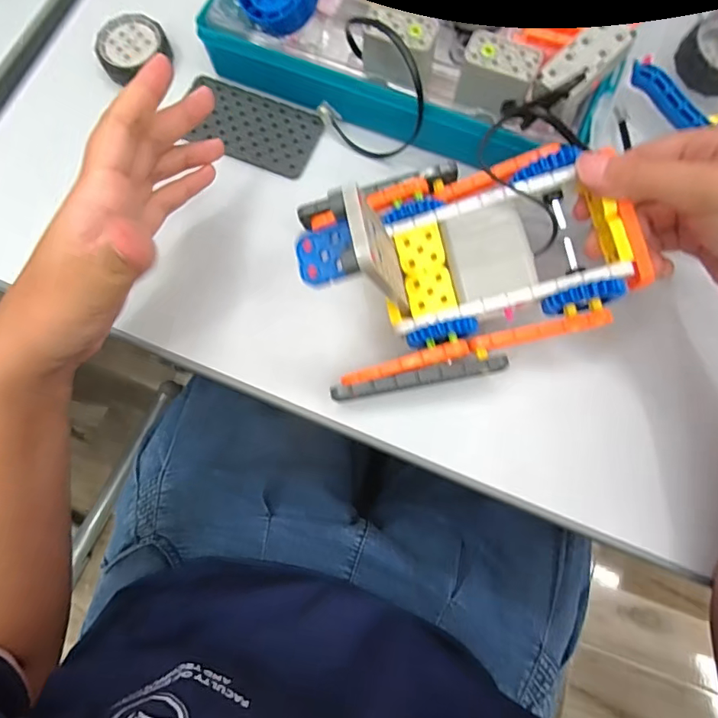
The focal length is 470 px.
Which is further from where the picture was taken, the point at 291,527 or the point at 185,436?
the point at 185,436

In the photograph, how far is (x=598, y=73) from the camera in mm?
267

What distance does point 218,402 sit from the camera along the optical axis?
0.479 metres

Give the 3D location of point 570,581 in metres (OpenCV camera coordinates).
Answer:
(0.194, 0.204, 0.431)

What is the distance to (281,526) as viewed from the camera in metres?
0.409

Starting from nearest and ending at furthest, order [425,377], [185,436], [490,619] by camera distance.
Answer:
[425,377]
[490,619]
[185,436]

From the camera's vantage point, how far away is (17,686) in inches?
9.00

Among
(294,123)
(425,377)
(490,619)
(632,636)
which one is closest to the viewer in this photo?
(425,377)

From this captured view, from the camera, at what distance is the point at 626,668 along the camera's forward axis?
2.607 feet

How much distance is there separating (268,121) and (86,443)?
80.2cm

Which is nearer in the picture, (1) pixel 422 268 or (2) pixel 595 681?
(1) pixel 422 268

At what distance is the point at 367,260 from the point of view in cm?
18.9

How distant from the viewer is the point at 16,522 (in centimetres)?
25.5

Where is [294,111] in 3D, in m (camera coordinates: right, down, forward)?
(-0.045, -0.172, 0.328)

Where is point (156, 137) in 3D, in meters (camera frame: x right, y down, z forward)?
(-0.106, -0.116, 0.247)

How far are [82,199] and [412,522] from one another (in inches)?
14.12

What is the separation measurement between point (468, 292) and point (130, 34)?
0.294 m

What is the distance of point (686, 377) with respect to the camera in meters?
0.283

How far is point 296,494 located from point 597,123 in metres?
0.358

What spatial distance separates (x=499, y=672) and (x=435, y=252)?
0.338m

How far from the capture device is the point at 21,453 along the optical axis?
24.1 cm

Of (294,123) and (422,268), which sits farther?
(294,123)

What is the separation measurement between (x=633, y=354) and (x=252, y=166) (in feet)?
0.904
